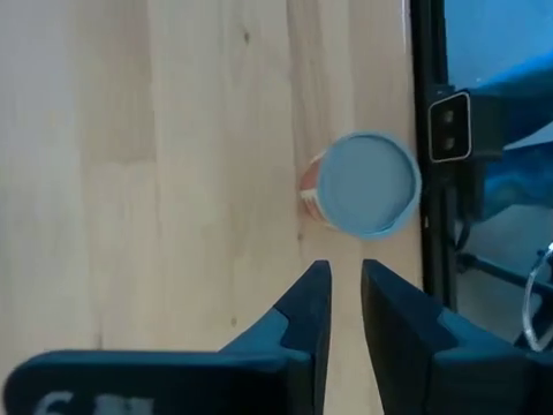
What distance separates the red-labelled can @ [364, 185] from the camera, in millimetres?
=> 218 mm
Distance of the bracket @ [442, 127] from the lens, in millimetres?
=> 251 mm
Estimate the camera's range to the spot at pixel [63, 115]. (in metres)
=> 0.253 m
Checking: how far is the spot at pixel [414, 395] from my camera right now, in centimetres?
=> 6.1 cm
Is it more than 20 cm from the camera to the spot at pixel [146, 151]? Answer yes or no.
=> Yes
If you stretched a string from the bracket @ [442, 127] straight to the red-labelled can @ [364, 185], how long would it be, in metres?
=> 0.084 m
